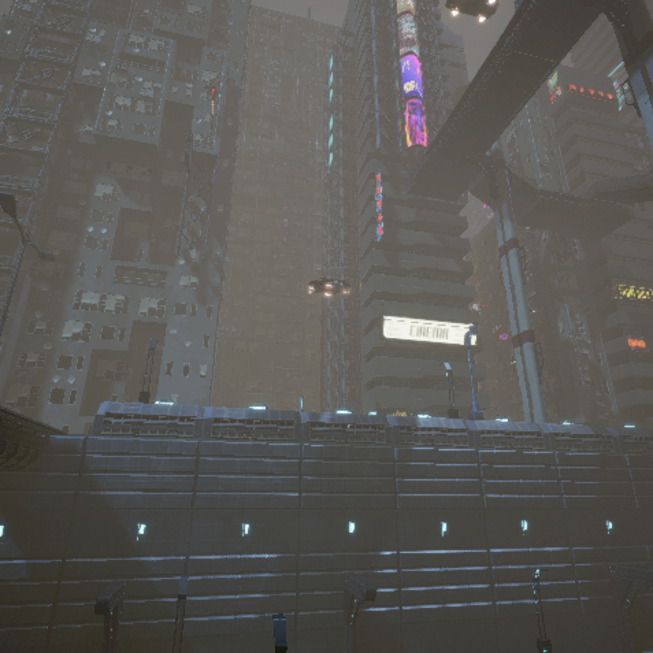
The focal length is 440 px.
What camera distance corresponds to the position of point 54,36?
49442mm

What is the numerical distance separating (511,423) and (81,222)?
42623 millimetres

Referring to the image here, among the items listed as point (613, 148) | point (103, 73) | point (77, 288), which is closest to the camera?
point (77, 288)

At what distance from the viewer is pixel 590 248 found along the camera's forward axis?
54.4m

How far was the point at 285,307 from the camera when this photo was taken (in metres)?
72.2

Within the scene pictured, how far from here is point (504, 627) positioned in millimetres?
26078

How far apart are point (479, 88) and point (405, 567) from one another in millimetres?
37351

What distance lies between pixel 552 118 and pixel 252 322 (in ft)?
175

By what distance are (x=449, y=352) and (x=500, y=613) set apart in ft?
82.0

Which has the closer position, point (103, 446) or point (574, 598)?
point (103, 446)

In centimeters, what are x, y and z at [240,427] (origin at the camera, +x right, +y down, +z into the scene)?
(-531, 620, 2677)

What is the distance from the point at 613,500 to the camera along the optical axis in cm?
3055

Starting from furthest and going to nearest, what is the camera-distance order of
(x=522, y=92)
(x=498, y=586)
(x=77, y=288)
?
(x=77, y=288) > (x=522, y=92) > (x=498, y=586)

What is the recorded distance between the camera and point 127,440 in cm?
2438

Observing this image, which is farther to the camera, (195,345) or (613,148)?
(613,148)

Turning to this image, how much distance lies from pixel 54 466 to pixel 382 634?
66.0 feet

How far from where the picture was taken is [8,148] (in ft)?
134

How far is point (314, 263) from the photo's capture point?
245ft

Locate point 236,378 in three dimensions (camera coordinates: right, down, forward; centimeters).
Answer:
(-1373, 787, 6616)

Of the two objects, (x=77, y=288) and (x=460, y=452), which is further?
(x=77, y=288)

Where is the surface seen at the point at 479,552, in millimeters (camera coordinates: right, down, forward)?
(9423, 13924, 27031)

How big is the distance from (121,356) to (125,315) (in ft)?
12.7

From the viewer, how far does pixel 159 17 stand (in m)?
52.2
